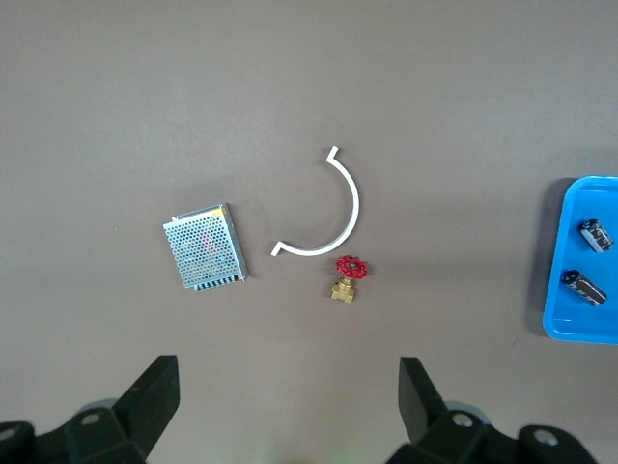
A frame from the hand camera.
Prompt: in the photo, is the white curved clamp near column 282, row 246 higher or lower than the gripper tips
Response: higher

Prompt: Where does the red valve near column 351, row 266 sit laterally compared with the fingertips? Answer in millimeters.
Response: right 71

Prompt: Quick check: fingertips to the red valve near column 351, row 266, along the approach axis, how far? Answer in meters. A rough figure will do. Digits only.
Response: 0.43

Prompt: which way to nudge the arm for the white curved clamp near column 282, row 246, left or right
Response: left

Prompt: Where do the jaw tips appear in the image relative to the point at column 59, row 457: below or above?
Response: above

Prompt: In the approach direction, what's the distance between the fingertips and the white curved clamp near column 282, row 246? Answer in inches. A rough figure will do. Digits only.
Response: 17

